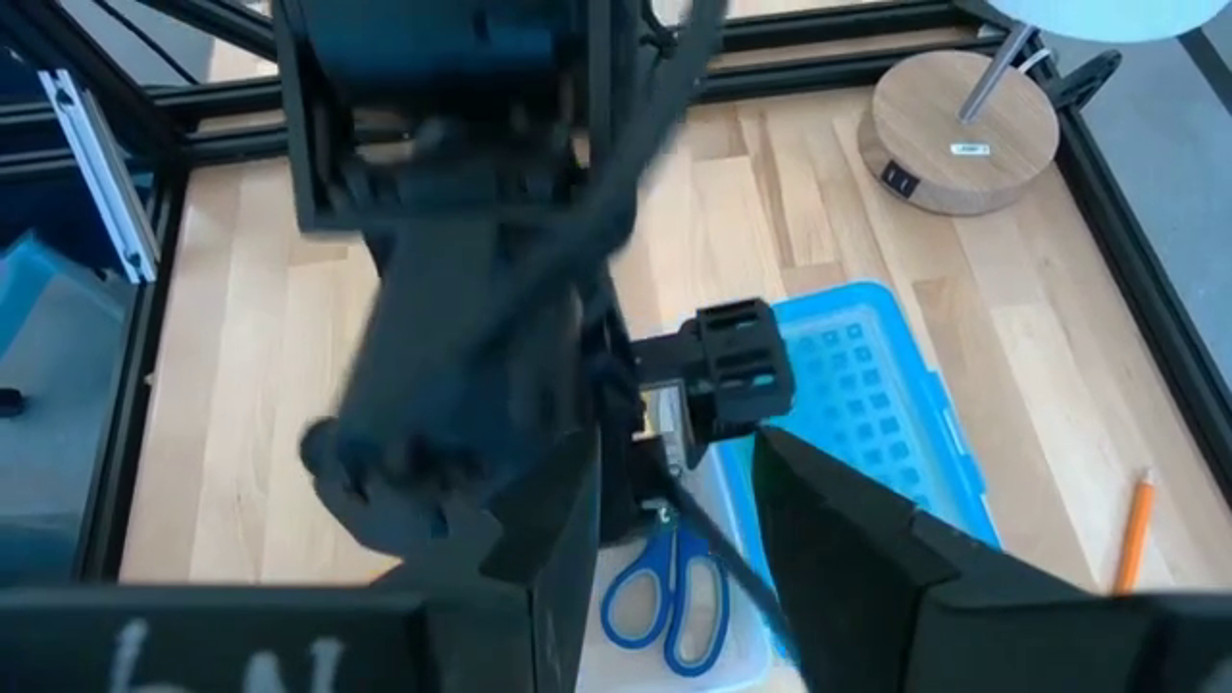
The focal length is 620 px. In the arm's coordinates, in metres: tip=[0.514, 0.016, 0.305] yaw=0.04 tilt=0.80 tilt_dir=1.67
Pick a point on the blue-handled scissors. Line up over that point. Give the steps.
Blue-handled scissors: at (678, 547)
Where the gripper would land: (661, 581)
Error right in the picture ~ 0.012 m
Error up in the picture ~ 0.020 m
Picture right, in the arm's axes = (cos(yaw), sin(yaw)) = (cos(0.04), sin(0.04)) = (0.999, 0.040)
Picture up, in the arm's axes = (-sin(yaw), cos(yaw)) = (-0.040, 0.999)
Move = error right * picture right + error up * picture up = 0.012 * (0.999, 0.040) + 0.020 * (-0.040, 0.999) = (0.011, 0.020) m
Goal = tip + move = (0.514, 0.016) + (0.011, 0.020) = (0.525, 0.036) m
Distance to move = sqrt(0.011**2 + 0.020**2) = 0.023 m
Lined up to begin with (within 0.02 m)? 0.023 >= 0.02, so no
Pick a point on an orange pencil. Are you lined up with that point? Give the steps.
Orange pencil: at (1144, 489)
Where the gripper would land: (661, 581)
Error right in the picture ~ 0.312 m
Error up in the picture ~ 0.055 m
Picture right, in the arm's axes = (cos(yaw), sin(yaw)) = (cos(0.04), sin(0.04)) = (0.999, 0.040)
Picture up, in the arm's axes = (-sin(yaw), cos(yaw)) = (-0.040, 0.999)
Move = error right * picture right + error up * picture up = 0.312 * (0.999, 0.040) + 0.055 * (-0.040, 0.999) = (0.309, 0.067) m
Goal = tip + move = (0.514, 0.016) + (0.309, 0.067) = (0.823, 0.083) m
Distance to move = sqrt(0.309**2 + 0.067**2) = 0.316 m
Lined up (within 0.02 m)? 0.316 >= 0.02, so no
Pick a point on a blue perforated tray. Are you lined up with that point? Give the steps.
Blue perforated tray: at (871, 410)
Where the gripper would land: (661, 581)
Error right in the picture ~ 0.141 m
Error up in the picture ~ 0.105 m
Picture right, in the arm's axes = (cos(yaw), sin(yaw)) = (cos(0.04), sin(0.04)) = (0.999, 0.040)
Picture up, in the arm's axes = (-sin(yaw), cos(yaw)) = (-0.040, 0.999)
Move = error right * picture right + error up * picture up = 0.141 * (0.999, 0.040) + 0.105 * (-0.040, 0.999) = (0.137, 0.111) m
Goal = tip + move = (0.514, 0.016) + (0.137, 0.111) = (0.651, 0.127) m
Distance to move = sqrt(0.137**2 + 0.111**2) = 0.176 m
Lined up (within 0.02 m)? 0.176 >= 0.02, so no
